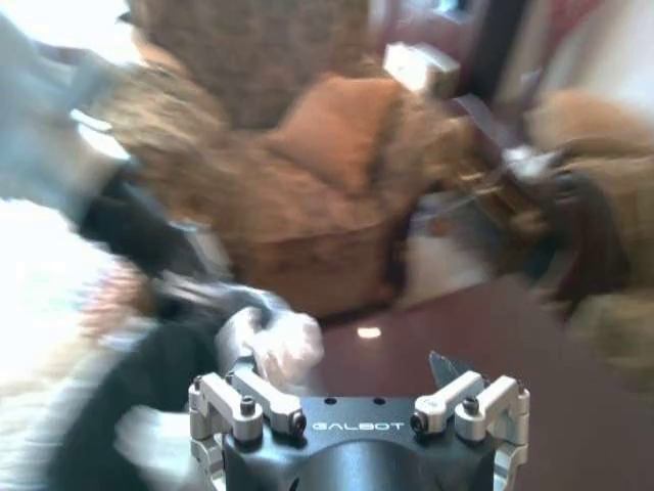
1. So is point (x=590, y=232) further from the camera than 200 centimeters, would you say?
Nope.
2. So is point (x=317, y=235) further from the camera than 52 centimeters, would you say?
Yep.
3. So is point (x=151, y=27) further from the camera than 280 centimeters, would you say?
Nope.
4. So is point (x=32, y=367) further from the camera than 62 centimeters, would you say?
Yep.
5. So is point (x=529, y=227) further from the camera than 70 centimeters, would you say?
Yep.
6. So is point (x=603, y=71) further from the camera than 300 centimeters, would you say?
Nope.
